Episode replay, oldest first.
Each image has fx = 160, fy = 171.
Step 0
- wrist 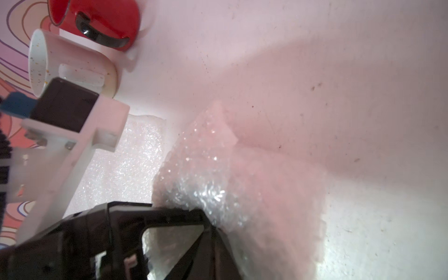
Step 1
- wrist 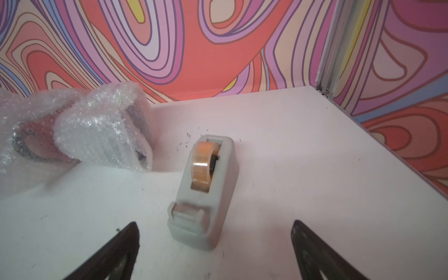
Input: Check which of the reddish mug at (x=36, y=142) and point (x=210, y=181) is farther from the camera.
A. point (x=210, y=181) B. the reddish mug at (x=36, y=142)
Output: B
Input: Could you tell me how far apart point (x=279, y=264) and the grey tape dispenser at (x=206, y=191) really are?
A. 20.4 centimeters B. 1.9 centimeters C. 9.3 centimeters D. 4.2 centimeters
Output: C
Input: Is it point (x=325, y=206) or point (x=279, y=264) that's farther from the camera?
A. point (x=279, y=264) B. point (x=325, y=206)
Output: B
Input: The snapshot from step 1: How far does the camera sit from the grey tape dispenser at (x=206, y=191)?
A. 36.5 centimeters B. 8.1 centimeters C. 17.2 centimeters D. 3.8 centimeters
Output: C
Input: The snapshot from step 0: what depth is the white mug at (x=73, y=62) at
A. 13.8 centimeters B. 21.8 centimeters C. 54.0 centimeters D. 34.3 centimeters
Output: B
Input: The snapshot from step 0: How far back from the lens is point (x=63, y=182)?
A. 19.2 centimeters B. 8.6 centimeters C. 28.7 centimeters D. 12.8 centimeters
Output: B
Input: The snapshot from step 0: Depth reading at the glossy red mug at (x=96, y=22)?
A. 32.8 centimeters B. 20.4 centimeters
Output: B
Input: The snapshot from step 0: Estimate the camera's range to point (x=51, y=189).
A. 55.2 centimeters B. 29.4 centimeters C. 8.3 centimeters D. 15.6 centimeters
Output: C
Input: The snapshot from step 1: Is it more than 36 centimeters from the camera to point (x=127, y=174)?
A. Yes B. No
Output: B
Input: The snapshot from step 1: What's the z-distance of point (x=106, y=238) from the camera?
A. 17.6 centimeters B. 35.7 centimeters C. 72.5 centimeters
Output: A
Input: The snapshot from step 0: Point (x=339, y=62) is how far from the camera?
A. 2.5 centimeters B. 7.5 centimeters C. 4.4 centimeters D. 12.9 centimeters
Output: D
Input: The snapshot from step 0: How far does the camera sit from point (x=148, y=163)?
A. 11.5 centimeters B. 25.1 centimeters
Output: B
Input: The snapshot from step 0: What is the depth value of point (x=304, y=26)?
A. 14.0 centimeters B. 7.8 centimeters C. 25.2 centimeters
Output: A
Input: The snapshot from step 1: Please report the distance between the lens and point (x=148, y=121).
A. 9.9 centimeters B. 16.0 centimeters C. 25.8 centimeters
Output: C
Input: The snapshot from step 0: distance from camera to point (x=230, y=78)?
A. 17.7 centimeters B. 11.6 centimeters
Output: A
